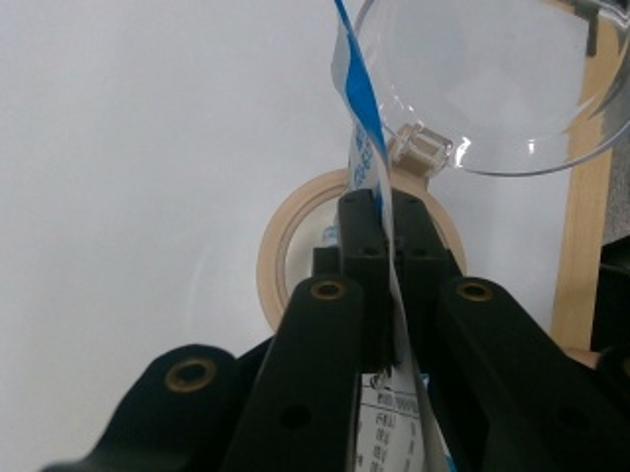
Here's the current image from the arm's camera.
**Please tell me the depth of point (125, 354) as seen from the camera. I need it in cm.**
Looks like 23.1 centimeters.

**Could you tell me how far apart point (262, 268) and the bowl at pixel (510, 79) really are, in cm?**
About 23.6 centimeters.

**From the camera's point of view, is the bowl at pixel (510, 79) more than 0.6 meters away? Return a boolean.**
False

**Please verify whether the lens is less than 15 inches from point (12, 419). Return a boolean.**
True

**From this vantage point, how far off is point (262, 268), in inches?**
Close to 6.1 inches.

